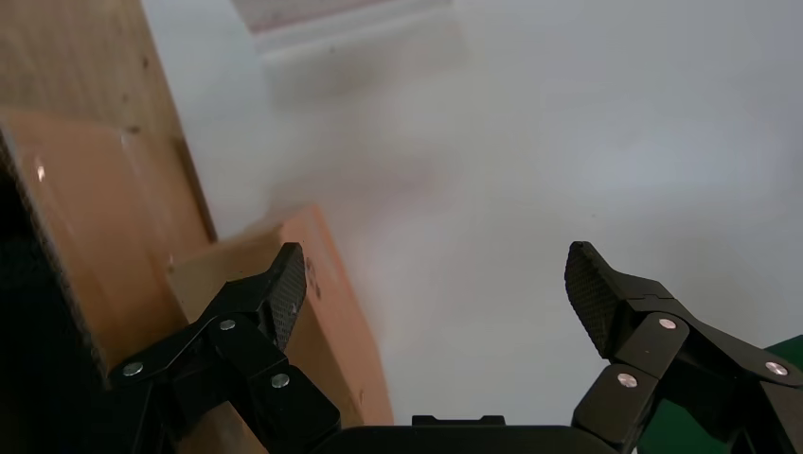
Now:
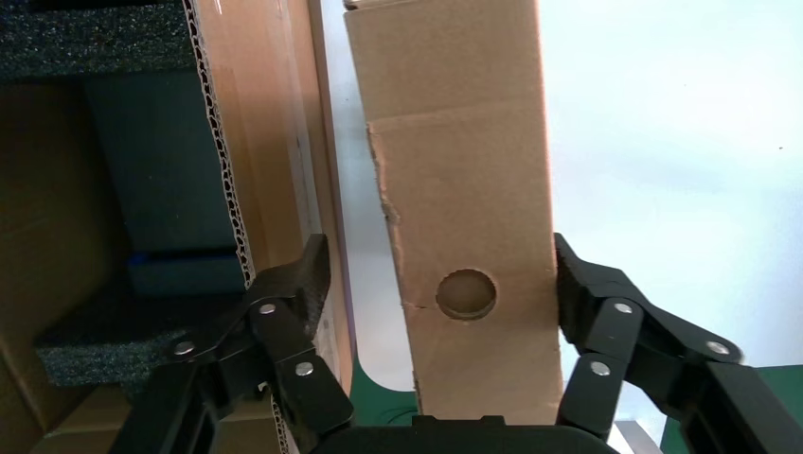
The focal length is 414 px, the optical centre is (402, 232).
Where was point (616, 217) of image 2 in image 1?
[484, 292]
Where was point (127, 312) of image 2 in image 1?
out of view
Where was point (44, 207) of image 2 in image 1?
out of view
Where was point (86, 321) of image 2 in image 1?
out of view
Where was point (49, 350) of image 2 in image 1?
out of view
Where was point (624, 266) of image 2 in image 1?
[506, 330]
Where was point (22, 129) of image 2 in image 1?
out of view
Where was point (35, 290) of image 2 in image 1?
out of view
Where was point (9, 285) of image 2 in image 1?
out of view
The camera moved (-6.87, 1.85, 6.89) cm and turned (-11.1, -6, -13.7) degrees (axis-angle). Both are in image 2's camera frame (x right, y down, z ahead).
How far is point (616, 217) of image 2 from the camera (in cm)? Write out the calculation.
Match in image 1: (484, 292)
Lens distortion: small
Without the rotation = (484, 292) rotated by (11.1, 6, 13.7) degrees = (521, 236)
Disparity in x = 521 - 616 = -95 px
Pixels from centre = 521 - 402 = 119 px
Depth = (focal length * move right - pixels from centre * move ahead) / disparity = (414 * (-6.87) - 119 * 6.89) / (-95) = (-2844.18 - 819.91) / (-95) = -3664.09 / (-95) = 38.6 cm
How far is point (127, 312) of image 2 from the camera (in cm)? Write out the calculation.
Match in image 1: out of view, so can't triangulate
Depth ≈ 40.5 cm
